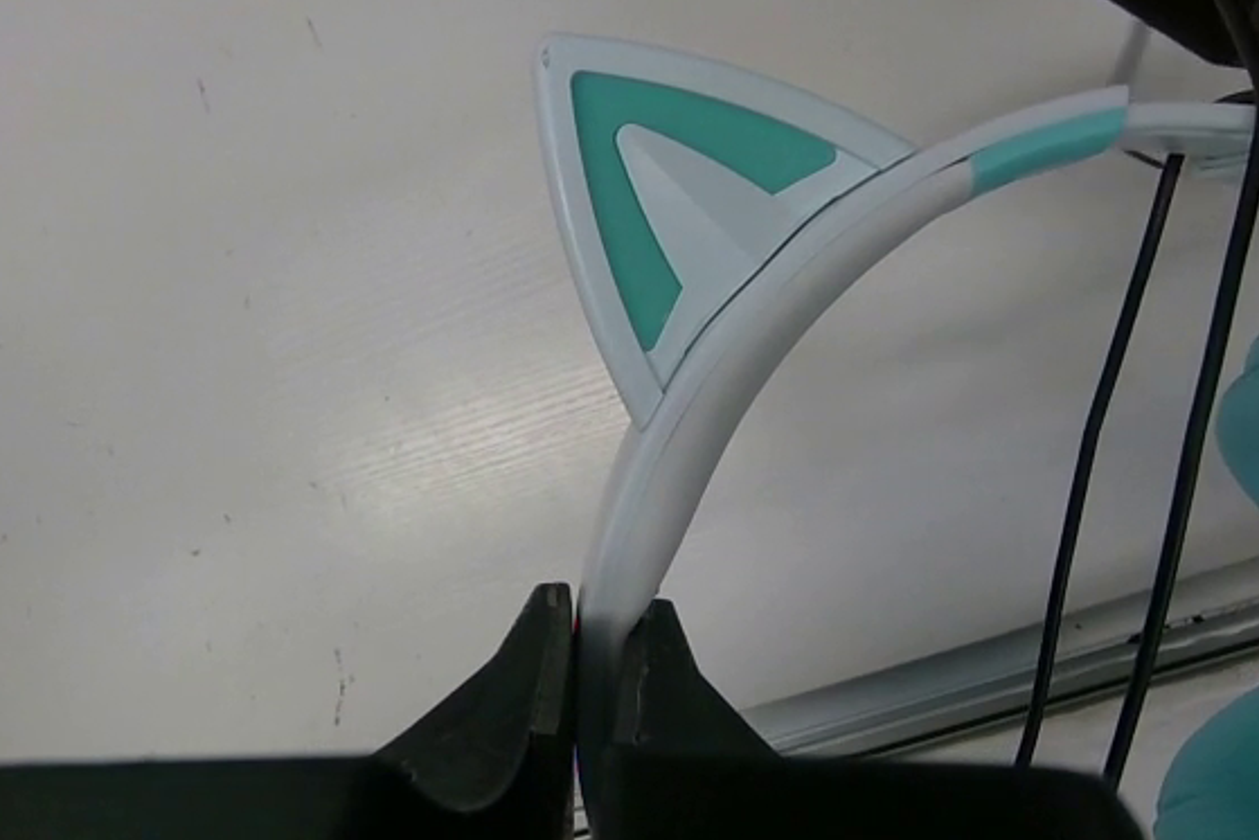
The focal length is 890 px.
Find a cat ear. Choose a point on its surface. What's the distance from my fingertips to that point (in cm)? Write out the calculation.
Where the fingertips would meet: at (610, 609), depth ≈ 14.9 cm
Cat ear: at (688, 163), depth ≈ 11.7 cm
Forward = object depth − fingertip depth = 11.7 − 14.9 = -3.2 cm
Right of the fingertips ≈ 1.2 cm
Down from the fingertips ≈ -6.3 cm
Distance = √(forward² + right² + down²) = √((-3.2)² + 1.2² + (-6.3)²) = 7.2 cm
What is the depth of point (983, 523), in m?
0.41
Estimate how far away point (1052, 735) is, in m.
0.41
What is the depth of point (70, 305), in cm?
45.1
